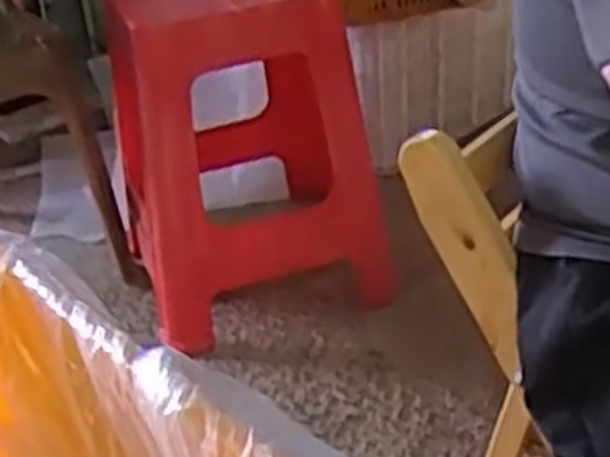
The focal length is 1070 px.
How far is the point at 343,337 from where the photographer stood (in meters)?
1.466

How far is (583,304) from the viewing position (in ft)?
2.567

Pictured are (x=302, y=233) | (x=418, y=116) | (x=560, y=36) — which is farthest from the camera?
(x=418, y=116)

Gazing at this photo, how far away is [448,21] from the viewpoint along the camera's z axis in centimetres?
168.7

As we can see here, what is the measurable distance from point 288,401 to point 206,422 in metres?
0.843

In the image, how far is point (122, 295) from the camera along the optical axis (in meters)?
1.589

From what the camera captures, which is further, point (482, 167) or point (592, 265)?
point (482, 167)

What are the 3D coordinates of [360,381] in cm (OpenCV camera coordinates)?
(7.4, 20.1, 139.7)

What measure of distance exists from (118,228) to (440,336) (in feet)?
1.624

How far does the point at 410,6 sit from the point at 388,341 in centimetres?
48.1

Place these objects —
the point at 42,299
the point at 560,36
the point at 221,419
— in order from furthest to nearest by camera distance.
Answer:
1. the point at 560,36
2. the point at 42,299
3. the point at 221,419

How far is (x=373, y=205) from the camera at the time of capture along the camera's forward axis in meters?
1.469

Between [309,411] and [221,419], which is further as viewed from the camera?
[309,411]

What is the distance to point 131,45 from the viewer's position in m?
1.246

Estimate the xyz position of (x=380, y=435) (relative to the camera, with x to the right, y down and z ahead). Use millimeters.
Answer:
(94, 259, 1321)

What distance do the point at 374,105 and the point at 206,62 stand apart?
1.467ft

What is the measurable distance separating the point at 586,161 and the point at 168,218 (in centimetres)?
71.7

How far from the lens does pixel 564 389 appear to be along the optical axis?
2.565 ft

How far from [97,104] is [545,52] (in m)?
1.280

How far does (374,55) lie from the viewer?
5.343 ft

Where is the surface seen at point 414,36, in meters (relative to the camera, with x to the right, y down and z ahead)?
(0.167, -0.294, 1.652)

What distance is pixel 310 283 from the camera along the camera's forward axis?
1494 millimetres
